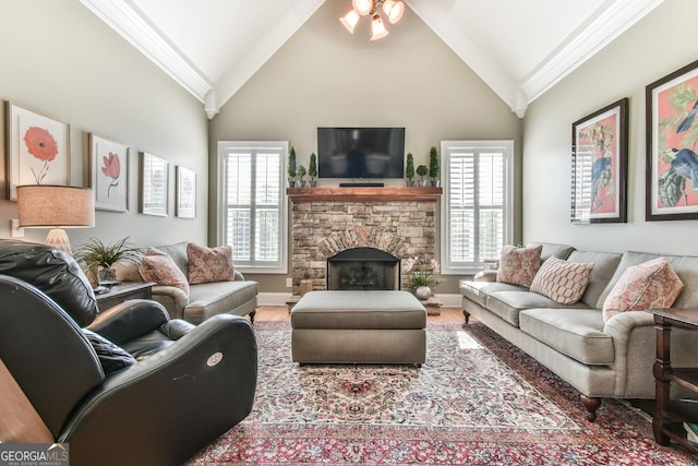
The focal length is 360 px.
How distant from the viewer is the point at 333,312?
2.79 m

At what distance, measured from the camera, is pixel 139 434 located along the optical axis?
134 cm

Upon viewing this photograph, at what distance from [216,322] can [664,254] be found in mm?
3096

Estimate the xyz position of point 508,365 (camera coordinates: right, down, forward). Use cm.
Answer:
(132, 109, 296)

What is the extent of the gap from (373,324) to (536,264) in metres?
2.16

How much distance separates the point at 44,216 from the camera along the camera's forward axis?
2.12 metres

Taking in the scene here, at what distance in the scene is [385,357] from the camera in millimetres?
2799

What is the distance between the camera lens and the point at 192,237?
15.9 feet

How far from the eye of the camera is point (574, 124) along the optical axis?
12.8 feet

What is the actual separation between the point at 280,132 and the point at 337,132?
2.75 ft

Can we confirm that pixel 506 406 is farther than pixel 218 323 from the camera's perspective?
Yes

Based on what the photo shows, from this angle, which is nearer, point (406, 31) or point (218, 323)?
point (218, 323)

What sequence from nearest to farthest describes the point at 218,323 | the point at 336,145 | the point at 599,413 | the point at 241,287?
the point at 218,323 < the point at 599,413 < the point at 241,287 < the point at 336,145

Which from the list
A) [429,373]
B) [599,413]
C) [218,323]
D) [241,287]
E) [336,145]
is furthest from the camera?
[336,145]

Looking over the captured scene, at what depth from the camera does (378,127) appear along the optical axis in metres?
5.14

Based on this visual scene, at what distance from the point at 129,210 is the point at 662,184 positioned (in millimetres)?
4649

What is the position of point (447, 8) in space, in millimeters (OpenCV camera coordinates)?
(1326, -3017, 4801)

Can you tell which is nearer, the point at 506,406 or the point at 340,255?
the point at 506,406

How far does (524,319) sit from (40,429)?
2854mm

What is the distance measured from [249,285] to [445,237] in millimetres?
2813

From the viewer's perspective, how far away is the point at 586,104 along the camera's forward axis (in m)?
3.74

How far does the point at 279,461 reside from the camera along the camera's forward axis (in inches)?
67.6

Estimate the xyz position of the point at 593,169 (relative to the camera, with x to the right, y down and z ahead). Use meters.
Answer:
(2.46, -0.64, 3.59)
